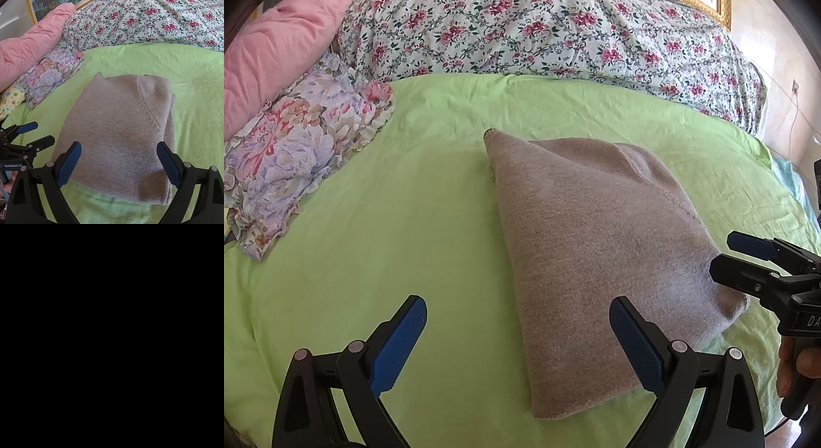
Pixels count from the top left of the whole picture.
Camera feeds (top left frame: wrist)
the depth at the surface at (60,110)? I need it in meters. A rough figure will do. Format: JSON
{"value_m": 0.36}
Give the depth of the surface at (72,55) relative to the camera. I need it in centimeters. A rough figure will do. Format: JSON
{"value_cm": 59}
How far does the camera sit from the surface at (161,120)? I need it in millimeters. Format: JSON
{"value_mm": 157}
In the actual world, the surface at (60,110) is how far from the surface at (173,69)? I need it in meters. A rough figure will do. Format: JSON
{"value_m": 0.45}
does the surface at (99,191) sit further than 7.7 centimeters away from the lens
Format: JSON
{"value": true}
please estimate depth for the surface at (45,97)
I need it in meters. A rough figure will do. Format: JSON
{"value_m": 0.51}
